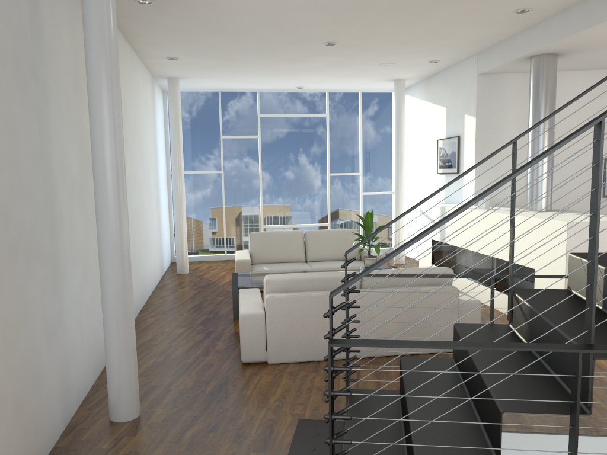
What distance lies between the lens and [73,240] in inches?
110

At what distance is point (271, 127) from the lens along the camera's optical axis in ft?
25.0

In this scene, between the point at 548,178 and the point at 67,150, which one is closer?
the point at 67,150

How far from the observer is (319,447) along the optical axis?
2320 mm

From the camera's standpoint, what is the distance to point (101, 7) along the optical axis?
237cm

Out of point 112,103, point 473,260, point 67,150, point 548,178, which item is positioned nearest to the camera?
point 112,103

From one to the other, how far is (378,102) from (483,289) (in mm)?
3927

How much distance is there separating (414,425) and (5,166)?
176cm

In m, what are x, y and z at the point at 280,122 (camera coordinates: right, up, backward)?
(-0.34, 1.72, -7.62)

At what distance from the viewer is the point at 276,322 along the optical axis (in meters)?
3.33

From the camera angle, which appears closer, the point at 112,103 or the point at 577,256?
the point at 577,256

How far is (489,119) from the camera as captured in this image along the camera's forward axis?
215 inches

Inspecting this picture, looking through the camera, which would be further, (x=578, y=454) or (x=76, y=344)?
(x=76, y=344)

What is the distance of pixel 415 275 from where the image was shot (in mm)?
2504

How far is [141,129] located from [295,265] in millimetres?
2113

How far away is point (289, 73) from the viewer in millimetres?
6193

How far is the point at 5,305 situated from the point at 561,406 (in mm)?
1906

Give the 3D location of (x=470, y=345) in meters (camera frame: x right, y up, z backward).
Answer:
(0.47, -0.29, -1.48)

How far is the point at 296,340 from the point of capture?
3356 mm

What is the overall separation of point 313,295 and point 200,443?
1.24 m

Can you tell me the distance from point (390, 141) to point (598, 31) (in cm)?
416

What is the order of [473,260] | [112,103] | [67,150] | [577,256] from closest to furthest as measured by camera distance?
[577,256] < [112,103] < [67,150] < [473,260]

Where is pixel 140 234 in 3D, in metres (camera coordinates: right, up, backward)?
(-1.54, 0.06, -4.95)
